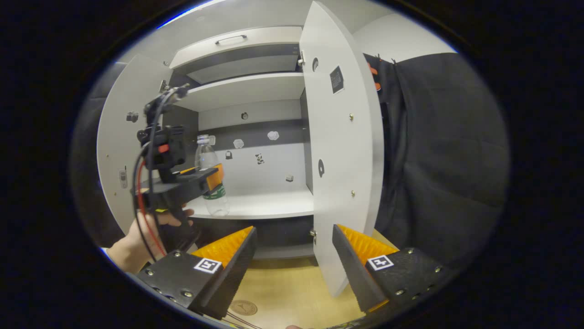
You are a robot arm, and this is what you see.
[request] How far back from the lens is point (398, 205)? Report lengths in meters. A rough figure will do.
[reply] 0.79 meters or so.
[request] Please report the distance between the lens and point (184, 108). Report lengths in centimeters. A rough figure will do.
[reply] The camera is 43 centimeters from point (184, 108).
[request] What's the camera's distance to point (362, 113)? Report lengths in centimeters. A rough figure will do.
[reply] Close to 13 centimeters.
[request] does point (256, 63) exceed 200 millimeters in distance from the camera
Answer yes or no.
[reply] yes
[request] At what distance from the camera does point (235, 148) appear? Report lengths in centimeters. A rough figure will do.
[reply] I'd say 59 centimeters.
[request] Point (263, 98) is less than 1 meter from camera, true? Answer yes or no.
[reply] yes
